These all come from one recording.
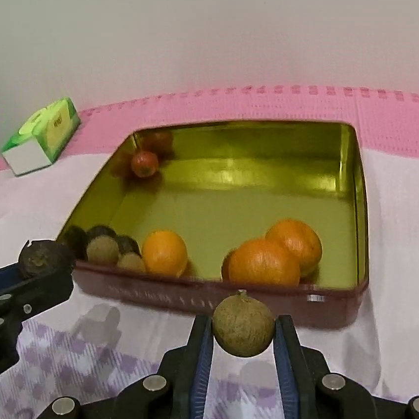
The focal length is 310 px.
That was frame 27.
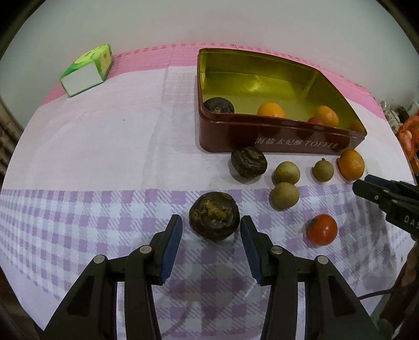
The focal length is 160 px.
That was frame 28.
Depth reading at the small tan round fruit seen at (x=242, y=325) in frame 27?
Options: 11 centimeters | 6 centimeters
11 centimeters
